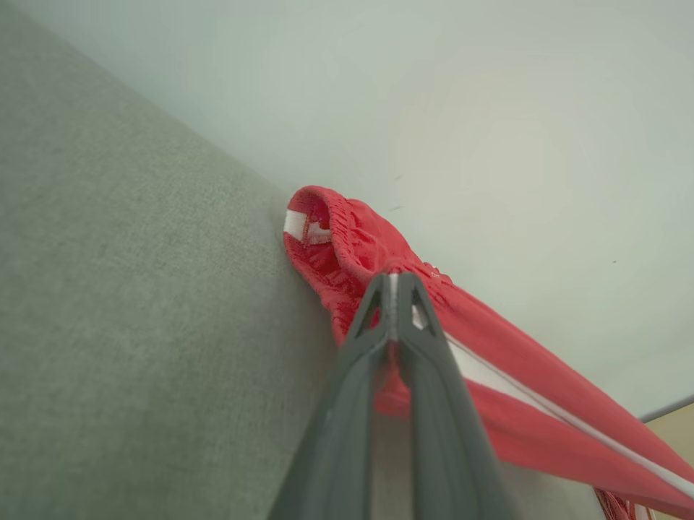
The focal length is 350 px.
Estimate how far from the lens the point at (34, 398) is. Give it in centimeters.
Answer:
10.3 cm from the camera.
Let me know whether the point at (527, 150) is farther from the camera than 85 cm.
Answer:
nope
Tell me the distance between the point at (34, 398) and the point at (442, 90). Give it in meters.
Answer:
Around 0.414 m.
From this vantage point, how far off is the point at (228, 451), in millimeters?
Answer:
Maybe 131 mm.
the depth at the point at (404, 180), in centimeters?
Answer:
45.3 cm from the camera.
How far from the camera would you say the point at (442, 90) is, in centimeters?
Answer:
The depth is 38.8 cm.
